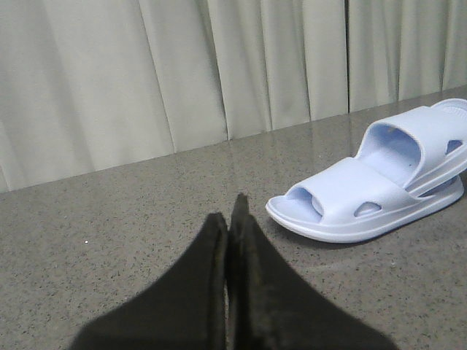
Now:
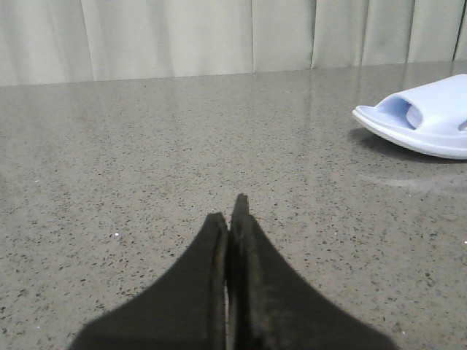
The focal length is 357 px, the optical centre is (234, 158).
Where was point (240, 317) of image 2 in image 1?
on the gripper
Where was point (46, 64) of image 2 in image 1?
out of view
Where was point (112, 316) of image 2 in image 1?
on the gripper
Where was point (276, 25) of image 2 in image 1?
[188, 108]
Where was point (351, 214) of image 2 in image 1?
hidden
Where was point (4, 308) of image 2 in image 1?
out of view
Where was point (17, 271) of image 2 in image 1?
out of view
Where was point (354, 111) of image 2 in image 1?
[266, 206]
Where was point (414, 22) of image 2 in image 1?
[310, 87]
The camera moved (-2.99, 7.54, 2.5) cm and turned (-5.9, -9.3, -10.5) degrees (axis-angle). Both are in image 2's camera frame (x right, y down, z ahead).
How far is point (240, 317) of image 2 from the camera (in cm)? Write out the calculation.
Match in image 1: it moves with the camera, so can't triangulate
Estimated depth ≈ 8.4 cm
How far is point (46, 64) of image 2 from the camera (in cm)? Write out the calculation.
Match in image 1: out of view, so can't triangulate
Estimated depth ≈ 69.2 cm
